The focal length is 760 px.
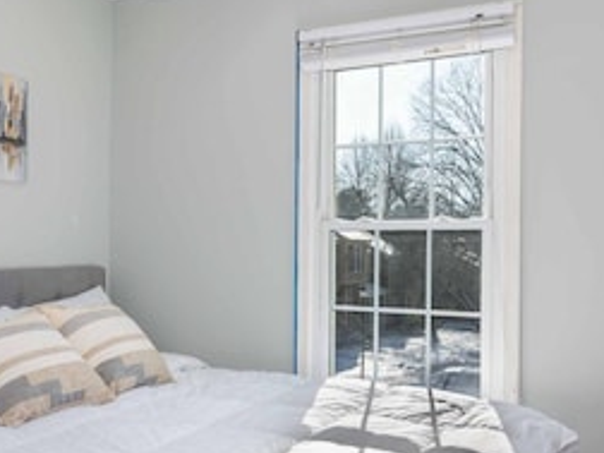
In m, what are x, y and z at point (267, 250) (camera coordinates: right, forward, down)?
(-0.18, 3.62, 0.12)

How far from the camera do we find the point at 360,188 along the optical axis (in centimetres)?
351

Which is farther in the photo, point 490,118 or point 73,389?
point 490,118

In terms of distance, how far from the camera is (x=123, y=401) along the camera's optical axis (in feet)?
8.91

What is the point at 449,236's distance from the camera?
10.9 ft

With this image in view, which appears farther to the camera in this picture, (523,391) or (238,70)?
(238,70)

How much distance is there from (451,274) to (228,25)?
1.61 meters

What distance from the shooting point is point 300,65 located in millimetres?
3556

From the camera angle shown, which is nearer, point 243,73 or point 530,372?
point 530,372

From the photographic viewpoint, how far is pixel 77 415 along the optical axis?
2.48 meters

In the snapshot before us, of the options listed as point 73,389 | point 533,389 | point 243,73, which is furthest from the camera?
point 243,73

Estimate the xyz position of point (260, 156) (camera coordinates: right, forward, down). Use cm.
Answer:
(-21, 365, -33)

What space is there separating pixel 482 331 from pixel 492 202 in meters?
0.54

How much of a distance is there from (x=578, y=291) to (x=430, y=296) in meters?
0.60

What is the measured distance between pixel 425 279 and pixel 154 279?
1.40 m

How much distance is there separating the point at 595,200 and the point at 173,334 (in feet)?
6.76

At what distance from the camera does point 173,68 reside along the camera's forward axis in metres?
3.86

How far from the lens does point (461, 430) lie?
89.8 inches

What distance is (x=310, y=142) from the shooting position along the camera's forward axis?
3.55 meters

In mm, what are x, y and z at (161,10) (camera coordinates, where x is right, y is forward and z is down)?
(-733, 3901, -1112)

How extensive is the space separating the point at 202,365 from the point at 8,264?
998 mm

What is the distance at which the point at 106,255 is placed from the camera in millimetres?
4000

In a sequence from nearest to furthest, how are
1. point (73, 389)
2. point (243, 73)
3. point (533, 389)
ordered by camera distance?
point (73, 389) → point (533, 389) → point (243, 73)
